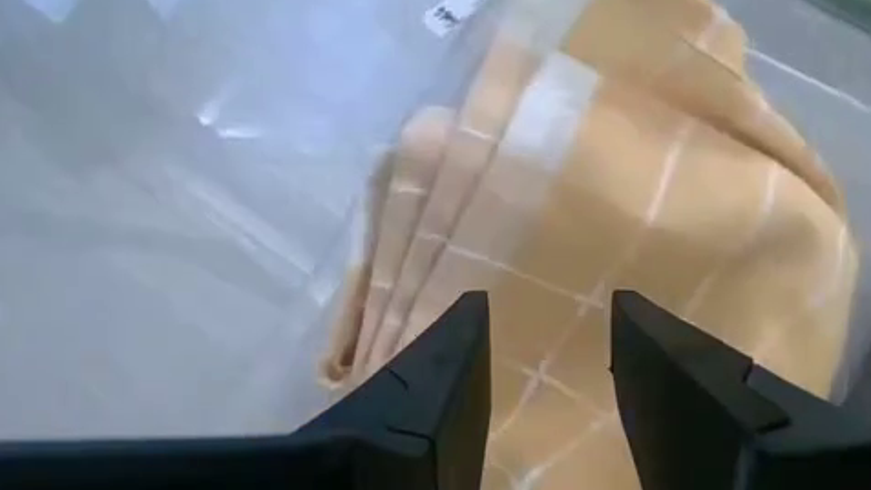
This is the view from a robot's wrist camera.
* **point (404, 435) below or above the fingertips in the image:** below
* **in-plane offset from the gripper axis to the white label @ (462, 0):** left by 3 cm, up by 5 cm
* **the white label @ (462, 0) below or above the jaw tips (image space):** above
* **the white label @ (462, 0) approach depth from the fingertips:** 28 cm
